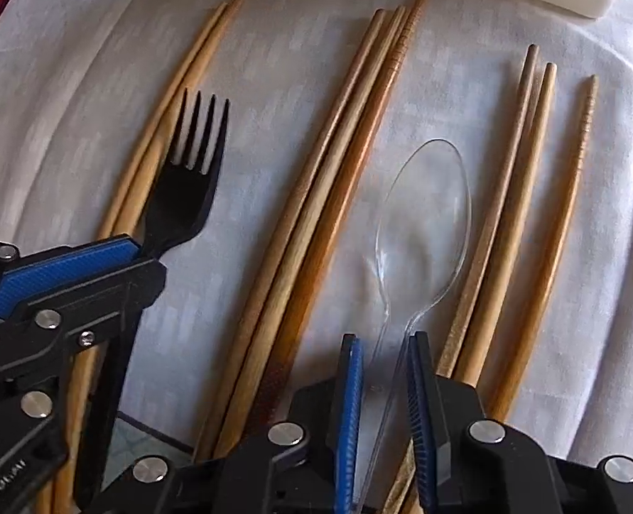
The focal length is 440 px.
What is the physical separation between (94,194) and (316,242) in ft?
0.314

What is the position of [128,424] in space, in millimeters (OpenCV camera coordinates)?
(-69, 60, 139)

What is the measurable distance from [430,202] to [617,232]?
6.4 centimetres

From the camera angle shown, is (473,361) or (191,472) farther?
(473,361)

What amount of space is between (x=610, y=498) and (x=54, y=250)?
0.156 m

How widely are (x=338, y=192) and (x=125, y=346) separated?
0.085m

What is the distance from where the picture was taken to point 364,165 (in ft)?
0.453

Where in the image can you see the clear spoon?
(420,232)

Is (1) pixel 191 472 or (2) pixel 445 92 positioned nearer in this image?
(1) pixel 191 472

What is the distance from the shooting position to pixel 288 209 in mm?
138

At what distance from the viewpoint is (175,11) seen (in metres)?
0.171

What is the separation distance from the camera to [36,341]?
0.088 metres

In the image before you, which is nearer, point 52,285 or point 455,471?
point 455,471

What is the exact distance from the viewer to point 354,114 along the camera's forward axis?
138 millimetres

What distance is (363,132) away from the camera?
137 mm

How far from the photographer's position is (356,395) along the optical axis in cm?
10.0

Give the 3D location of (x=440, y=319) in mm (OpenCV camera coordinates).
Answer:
(36, 19, 125)

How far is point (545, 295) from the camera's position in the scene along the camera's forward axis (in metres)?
0.116
